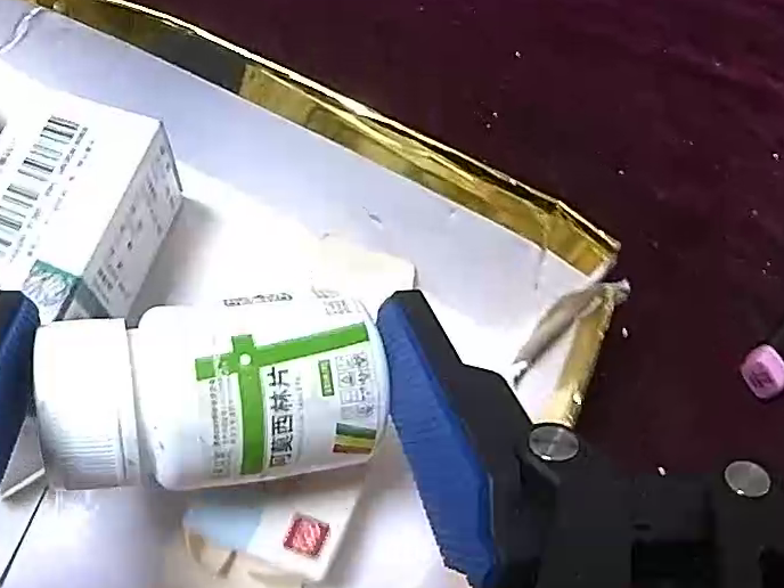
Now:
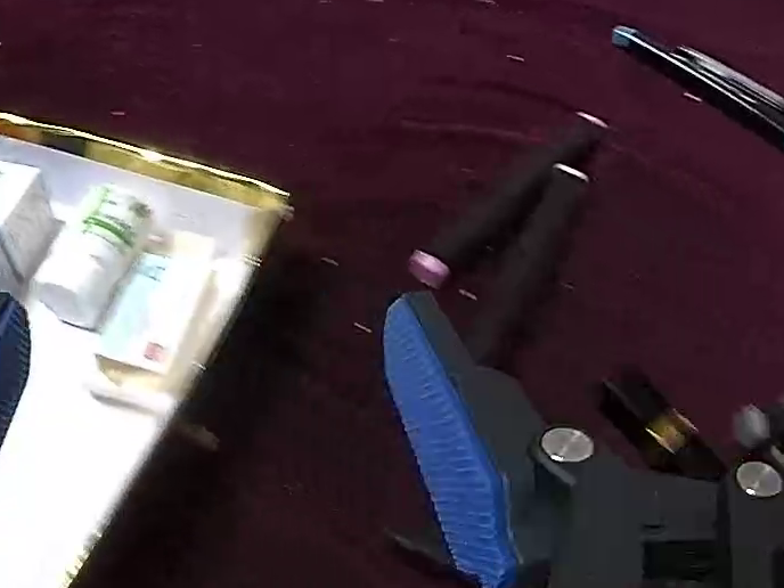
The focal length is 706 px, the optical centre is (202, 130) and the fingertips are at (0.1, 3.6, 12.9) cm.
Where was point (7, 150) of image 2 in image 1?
[51, 39]
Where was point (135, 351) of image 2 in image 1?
[272, 536]
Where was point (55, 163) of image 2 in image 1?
[163, 90]
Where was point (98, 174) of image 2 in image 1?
[253, 129]
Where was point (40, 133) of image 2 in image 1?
[120, 21]
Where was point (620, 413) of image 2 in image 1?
out of view
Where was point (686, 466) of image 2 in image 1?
out of view
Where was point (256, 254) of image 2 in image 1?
[571, 381]
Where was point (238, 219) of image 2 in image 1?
[532, 276]
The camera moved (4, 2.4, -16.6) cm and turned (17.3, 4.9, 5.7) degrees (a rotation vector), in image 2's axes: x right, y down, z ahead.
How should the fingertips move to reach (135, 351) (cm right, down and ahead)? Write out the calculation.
Match in image 1: (272, 536)
Lens distortion: noticeable, but triangulation still works here
With the camera's turn undone = (272, 536) rotated by (-17.3, -4.9, -5.7) degrees = (285, 877)
Disparity in y = 877 - 351 = 526 px
Pixels from centre = 877 - 130 = 747 px
Depth = (focal length * move down - pixels from centre * move ahead) / disparity = (706 * 2.4 - 747 * (-16.6)) / 526 = (1694.4 - (-12400.2)) / 526 = 14094.6 / 526 = 26.8 cm
Right of the camera ≈ -2.7 cm
Down from the camera ≈ 8.7 cm
Offset = (right, down, depth) - fingertips = (-2.7, 8.7, 26.8) - (0.1, 3.6, 12.9) = (-2.8, 5.1, 13.9) cm
Between the fingers? no
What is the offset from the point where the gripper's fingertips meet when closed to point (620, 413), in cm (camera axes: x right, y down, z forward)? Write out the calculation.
Match in image 1: out of view, so can't triangulate
Depth by eye ≈ 21.7 cm
Right of the camera ≈ 15.8 cm
Down from the camera ≈ 10.7 cm
Offset = (right, down, depth) - fingertips = (15.8, 10.7, 21.7) - (0.1, 3.6, 12.9) = (15.7, 7.1, 8.8) cm
Between the fingers? no
